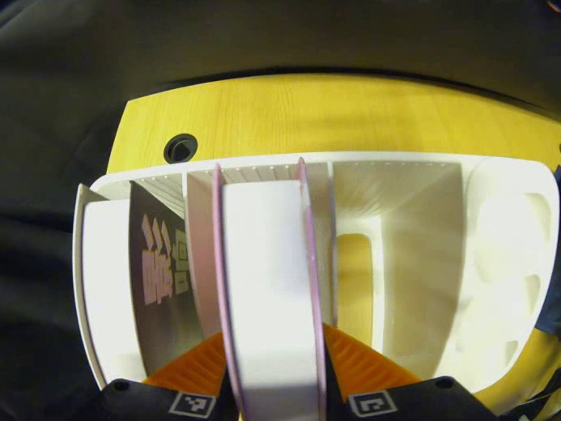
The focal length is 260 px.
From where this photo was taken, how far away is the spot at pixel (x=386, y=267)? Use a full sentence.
From the lens, the spot at pixel (x=386, y=267) is about 280 mm away.
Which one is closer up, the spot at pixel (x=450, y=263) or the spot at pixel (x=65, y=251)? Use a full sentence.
Looking at the spot at pixel (x=450, y=263) and the spot at pixel (x=65, y=251), what sits nearer the lens is the spot at pixel (x=450, y=263).
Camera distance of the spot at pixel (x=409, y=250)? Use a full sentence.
The z-distance from the camera to the spot at pixel (x=409, y=250) is 225 mm.
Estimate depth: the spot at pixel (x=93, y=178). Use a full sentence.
The spot at pixel (x=93, y=178) has a depth from the camera of 448 mm.
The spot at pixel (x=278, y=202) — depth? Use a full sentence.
The image puts the spot at pixel (x=278, y=202) at a depth of 99 mm.
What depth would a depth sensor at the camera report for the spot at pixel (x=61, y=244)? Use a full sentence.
The estimated depth of the spot at pixel (x=61, y=244) from the camera is 456 mm.
